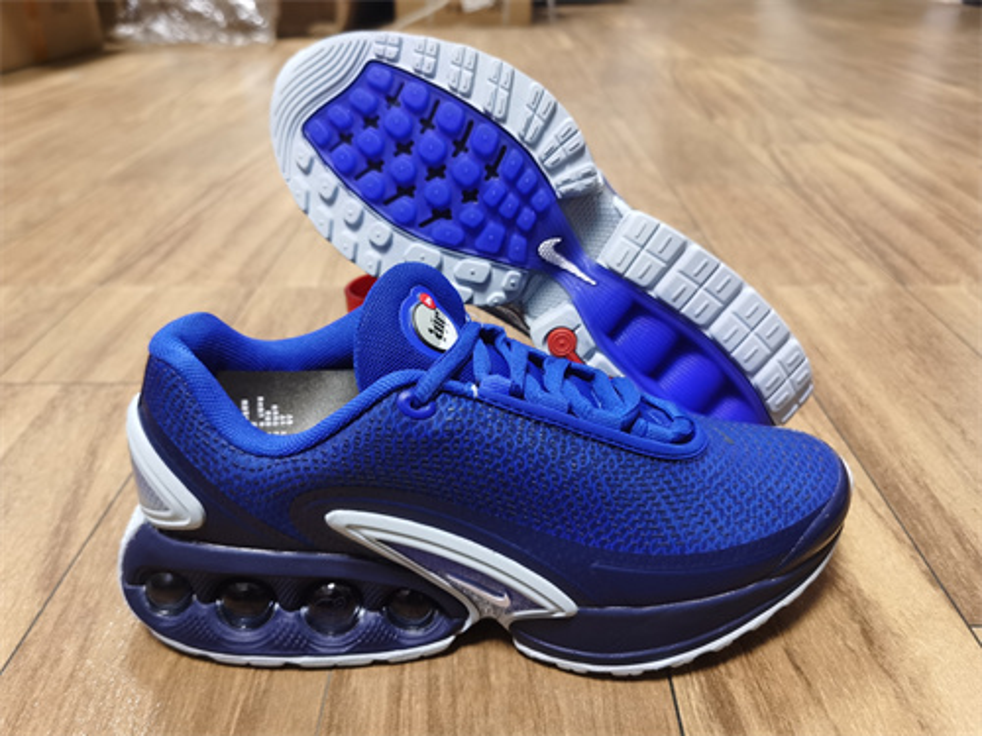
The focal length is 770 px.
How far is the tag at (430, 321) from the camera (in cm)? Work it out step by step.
Opposite edges: (411, 297), (452, 346)
Real size parallel to the image plane ≈ 2.3 cm
Size in the image = √((452 - 411)² + (346 - 297)²) = 64 px
Depth = focal length × real size / size in the image = 770 × 2.3 / 64 = 27.7 cm
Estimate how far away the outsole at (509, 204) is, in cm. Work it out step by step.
Opposite edges: (271, 121), (806, 356)
Real size parallel to the image plane ≈ 31.6 cm
Size in the image = √((806 - 271)² + (356 - 121)²) = 584 px
Depth = focal length × real size / size in the image = 770 × 31.6 / 584 = 41.7 cm
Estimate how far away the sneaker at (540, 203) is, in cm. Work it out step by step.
Opposite edges: (269, 125), (810, 365)
Real size parallel to the image plane ≈ 31.9 cm
Size in the image = √((810 - 269)² + (365 - 125)²) = 592 px
Depth = focal length × real size / size in the image = 770 × 31.9 / 592 = 41.5 cm
